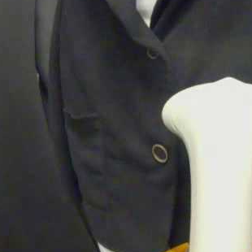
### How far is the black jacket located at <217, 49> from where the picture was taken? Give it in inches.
It's about 9.2 inches away.

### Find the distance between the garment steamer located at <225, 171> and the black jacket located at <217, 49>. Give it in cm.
Looks like 16.6 centimetres.

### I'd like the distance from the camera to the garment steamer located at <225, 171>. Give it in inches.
Somewhere near 4.7 inches.

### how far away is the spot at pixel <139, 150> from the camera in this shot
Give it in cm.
I'd say 30.2 centimetres.

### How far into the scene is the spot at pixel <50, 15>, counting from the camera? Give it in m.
I'd say 0.890 metres.

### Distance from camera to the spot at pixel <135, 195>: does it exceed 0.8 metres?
no

